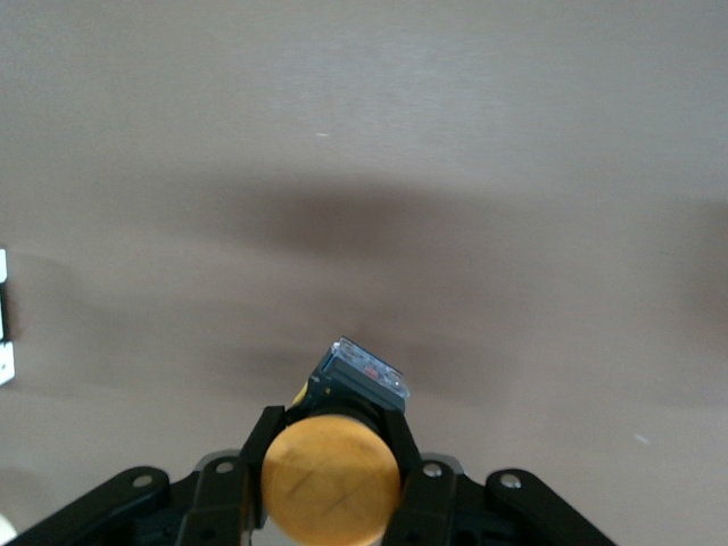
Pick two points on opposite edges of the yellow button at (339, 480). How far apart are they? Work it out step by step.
Physical size: about 3.7 cm
Opposite edges: (262, 480), (399, 480)
Size in pixels = 399 - 262 = 137 px
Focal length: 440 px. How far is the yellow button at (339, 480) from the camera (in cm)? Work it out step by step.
Depth = focal length * physical size / size in pixels = 440 * 3.7 / 137 = 11.9 cm
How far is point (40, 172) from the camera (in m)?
0.209
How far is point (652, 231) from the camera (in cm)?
21.3
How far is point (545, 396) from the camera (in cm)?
23.6
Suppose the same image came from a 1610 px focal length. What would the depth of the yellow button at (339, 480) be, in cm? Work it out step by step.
Depth = focal length * physical size / size in pixels = 1610 * 3.7 / 137 = 43.5 cm
